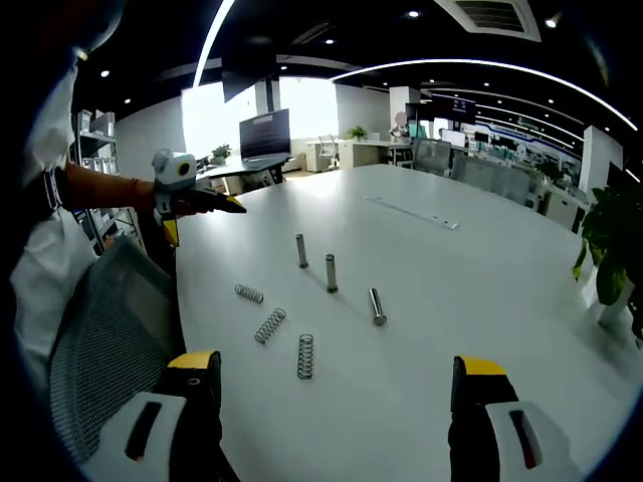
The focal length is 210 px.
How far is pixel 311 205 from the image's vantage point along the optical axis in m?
0.623

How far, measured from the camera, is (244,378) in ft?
0.639

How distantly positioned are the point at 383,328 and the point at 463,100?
305.2 centimetres

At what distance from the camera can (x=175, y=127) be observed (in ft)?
8.421

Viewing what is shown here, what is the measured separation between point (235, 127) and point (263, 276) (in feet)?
14.282

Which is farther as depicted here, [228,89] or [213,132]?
[213,132]

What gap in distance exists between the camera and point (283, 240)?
45.1 centimetres

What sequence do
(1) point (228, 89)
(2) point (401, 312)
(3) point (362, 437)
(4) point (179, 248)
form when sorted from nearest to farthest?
1. (3) point (362, 437)
2. (2) point (401, 312)
3. (4) point (179, 248)
4. (1) point (228, 89)

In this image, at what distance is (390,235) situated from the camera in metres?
0.446

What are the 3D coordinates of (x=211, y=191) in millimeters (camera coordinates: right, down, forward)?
(-228, -125, 347)

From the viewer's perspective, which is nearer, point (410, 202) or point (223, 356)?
point (223, 356)

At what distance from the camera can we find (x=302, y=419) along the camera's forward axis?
0.519 ft

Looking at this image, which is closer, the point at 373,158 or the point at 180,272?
the point at 180,272

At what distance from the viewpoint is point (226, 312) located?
278 mm

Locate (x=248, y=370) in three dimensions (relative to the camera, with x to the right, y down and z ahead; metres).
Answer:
(-0.093, 0.128, 0.204)

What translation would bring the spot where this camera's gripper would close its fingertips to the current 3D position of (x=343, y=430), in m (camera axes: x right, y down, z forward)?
(0.007, 0.097, 0.022)

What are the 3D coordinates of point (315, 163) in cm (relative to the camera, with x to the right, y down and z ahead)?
(-32.8, -204.2, 433.1)

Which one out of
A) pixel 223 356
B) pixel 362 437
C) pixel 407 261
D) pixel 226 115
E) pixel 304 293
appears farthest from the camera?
pixel 226 115

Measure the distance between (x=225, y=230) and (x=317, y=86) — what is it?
5.216 metres

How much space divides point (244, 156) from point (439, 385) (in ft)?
4.083

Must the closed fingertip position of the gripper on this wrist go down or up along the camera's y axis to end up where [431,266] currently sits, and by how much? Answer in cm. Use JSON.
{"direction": "up", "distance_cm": 4.5}

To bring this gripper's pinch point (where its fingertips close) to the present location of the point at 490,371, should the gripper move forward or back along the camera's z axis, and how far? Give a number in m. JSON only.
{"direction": "back", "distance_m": 0.052}

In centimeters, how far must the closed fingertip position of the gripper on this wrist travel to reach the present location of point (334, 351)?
10.9

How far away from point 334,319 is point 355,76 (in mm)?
6274

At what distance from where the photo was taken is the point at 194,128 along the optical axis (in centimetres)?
283.2

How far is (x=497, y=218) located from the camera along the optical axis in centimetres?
52.4

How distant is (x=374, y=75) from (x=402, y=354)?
6387mm
